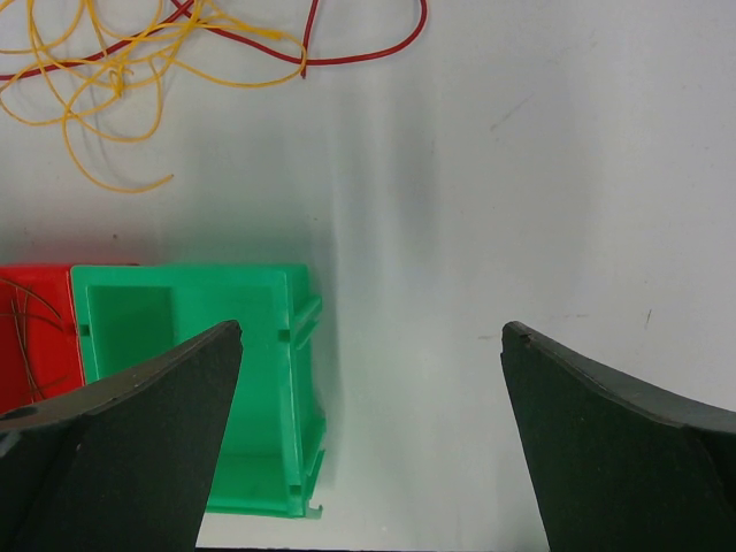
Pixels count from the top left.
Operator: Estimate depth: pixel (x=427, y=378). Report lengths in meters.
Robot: It's 0.306 m away.
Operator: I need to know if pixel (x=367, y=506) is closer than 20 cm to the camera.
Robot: No
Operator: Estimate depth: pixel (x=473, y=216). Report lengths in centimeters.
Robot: About 28.5 cm from the camera.
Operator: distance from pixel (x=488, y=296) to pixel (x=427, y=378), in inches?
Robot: ~2.7 in
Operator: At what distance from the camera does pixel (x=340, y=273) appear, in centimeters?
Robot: It's roughly 30.1 cm from the lens.
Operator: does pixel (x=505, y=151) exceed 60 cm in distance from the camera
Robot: No
